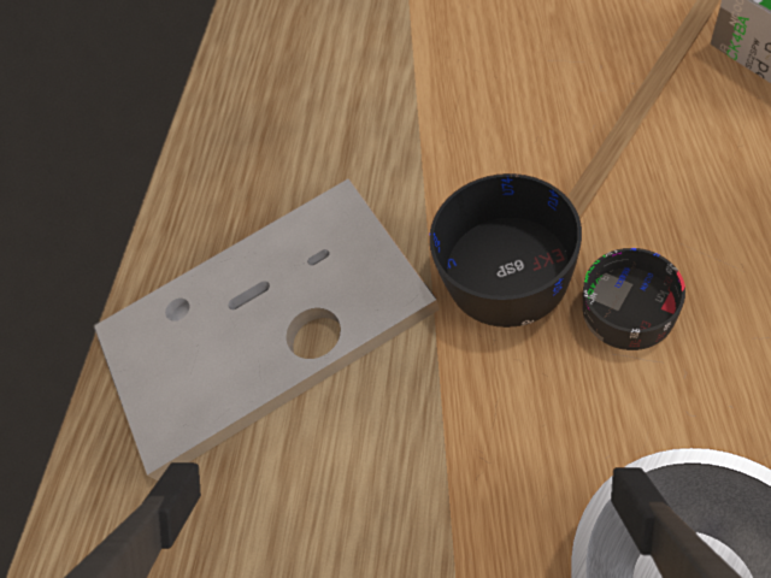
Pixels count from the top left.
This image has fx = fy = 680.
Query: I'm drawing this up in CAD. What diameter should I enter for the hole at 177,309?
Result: 1.3 cm
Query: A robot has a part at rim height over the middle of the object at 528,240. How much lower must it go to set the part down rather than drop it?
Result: 2.9 cm
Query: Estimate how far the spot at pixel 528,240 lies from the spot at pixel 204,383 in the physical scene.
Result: 16.9 cm
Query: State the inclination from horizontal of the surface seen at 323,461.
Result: 0°
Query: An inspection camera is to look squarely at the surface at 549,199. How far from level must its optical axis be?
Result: 5°
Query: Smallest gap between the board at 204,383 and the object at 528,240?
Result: 0.7 cm
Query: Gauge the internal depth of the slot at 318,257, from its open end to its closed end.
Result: 0.6 cm
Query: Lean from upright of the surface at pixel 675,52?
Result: 89°
